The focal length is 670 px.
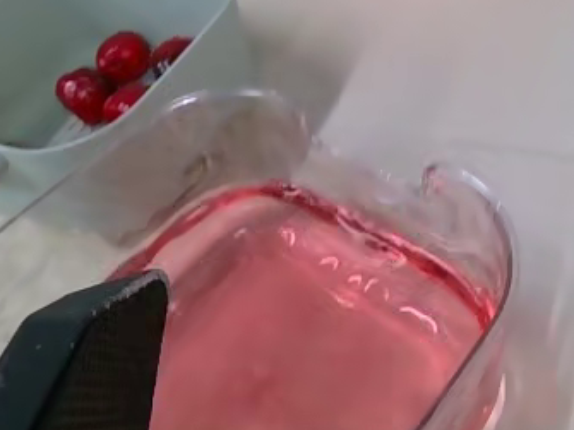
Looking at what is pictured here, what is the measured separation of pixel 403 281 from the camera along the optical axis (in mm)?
244

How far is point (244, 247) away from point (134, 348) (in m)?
0.19

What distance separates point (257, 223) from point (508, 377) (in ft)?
0.38

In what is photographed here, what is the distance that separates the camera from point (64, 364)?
68 millimetres

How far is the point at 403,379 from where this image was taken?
222 mm

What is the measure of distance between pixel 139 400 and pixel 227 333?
166 mm

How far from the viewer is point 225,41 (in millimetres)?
328

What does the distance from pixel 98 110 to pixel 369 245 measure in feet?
0.61

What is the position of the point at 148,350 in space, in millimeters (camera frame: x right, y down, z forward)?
(-19, 18, 93)

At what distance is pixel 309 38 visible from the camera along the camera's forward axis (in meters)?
0.40

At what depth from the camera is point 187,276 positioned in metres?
0.27

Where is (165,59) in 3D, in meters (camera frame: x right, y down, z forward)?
(-0.066, -0.084, 0.372)

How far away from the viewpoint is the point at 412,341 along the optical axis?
22.9cm

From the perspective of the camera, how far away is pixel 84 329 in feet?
0.24

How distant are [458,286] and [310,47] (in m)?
0.21

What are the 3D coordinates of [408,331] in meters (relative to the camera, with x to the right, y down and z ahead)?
(0.042, 0.041, 0.232)

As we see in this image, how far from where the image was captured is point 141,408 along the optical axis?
0.287ft
